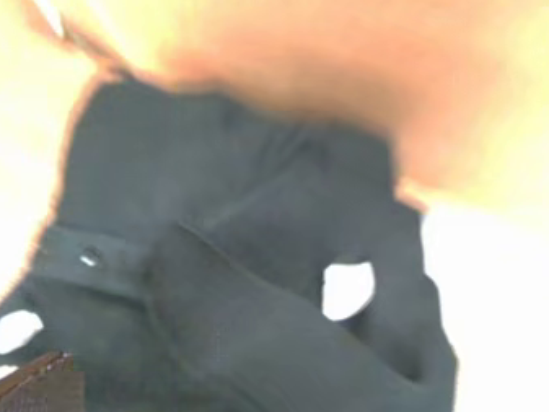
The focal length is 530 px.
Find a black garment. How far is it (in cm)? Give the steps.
Location: (223, 197)
Edge pixels: (40, 245), (452, 350)
Apparent size = √((452 − 40)² + (350 − 245)²) = 425 px
True size ≈ 24.2 cm
Depth = focal length × true size ÷ apparent size = 530 × 24.2 ÷ 425 = 30.2 cm
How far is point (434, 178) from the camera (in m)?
0.426
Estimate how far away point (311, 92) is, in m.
0.376
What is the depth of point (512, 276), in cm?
43.7
